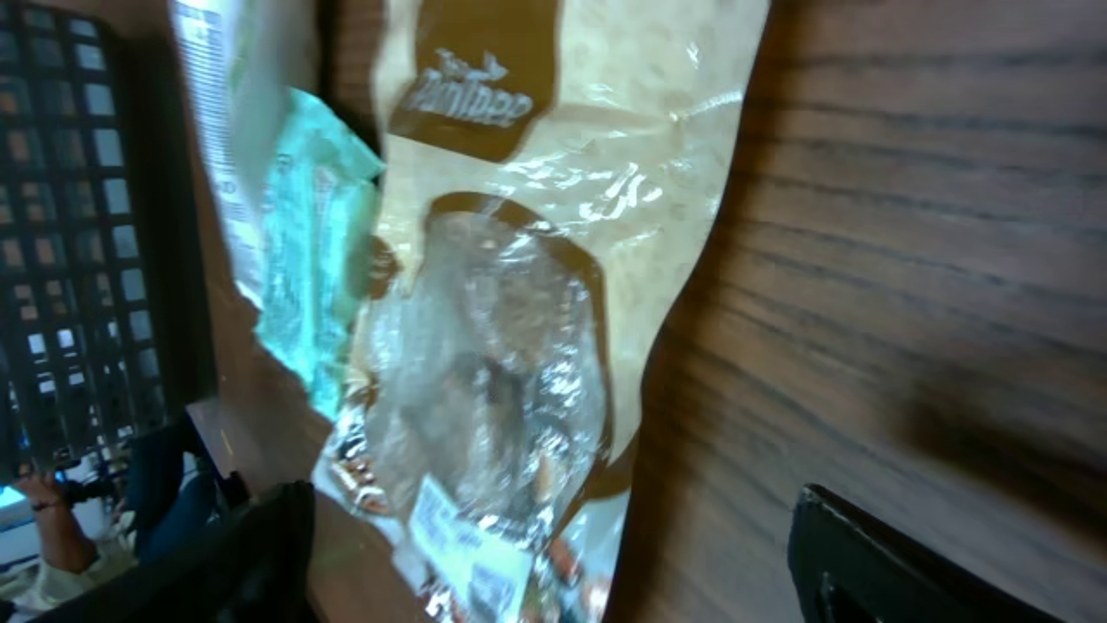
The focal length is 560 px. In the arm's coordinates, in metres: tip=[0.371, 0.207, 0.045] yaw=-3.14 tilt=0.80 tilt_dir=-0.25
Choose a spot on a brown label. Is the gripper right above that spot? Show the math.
Brown label: at (474, 101)
Spot straight below the gripper: (710, 419)
Gap right in the picture ≈ -0.059 m
Gap up in the picture ≈ 0.073 m
Picture right, in the arm's axes = (cos(yaw), sin(yaw)) = (cos(-3.14), sin(-3.14)) = (-1.000, -0.002)
Picture up, in the arm's axes = (-sin(yaw), cos(yaw)) = (0.002, -1.000)
Move = gap right × picture right + gap up × picture up = -0.059 × (-1.000, -0.002) + 0.073 × (0.002, -1.000) = (0.059, -0.073) m
Goal = tip + move = (0.371, 0.207) + (0.059, -0.073) = (0.430, 0.134) m
Distance to move = √(0.059² + (-0.073)²) = 0.094 m
Lined up (within 0.02 m)? 0.094 ≥ 0.02, so no
